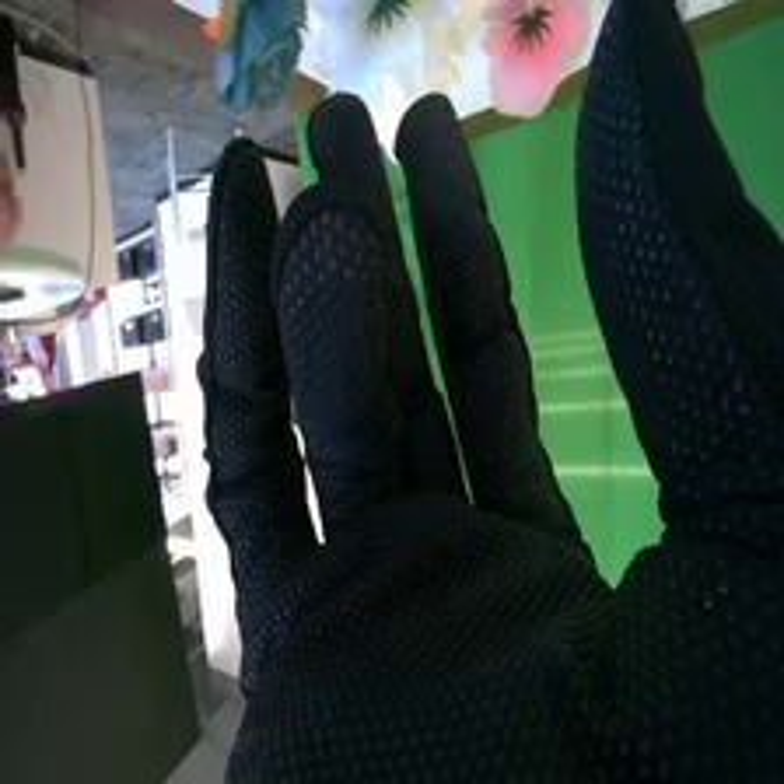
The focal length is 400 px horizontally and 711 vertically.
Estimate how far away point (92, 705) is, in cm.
53.0
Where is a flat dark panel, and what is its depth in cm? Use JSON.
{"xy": [89, 561], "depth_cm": 53.7}
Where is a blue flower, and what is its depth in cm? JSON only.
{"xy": [264, 57], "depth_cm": 13.0}
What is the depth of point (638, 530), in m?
0.694
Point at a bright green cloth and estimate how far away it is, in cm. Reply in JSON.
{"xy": [568, 376], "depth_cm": 72.0}
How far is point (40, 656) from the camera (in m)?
0.487
